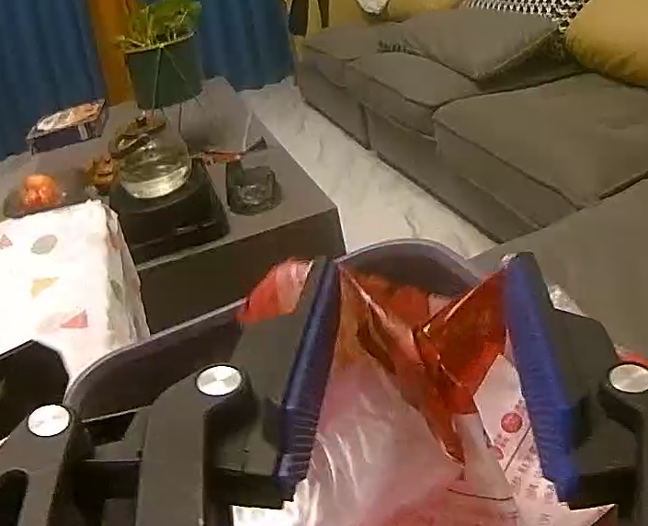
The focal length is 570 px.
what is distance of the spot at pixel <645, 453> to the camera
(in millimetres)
roughly 66 millimetres
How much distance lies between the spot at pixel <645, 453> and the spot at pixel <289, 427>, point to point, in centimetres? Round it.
roughly 5 centimetres
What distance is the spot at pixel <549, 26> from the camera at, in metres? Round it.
roughly 1.52 metres
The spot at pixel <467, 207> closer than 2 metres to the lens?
yes
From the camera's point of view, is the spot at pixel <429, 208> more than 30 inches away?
yes
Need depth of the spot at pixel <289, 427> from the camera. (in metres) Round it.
roughly 0.09 metres
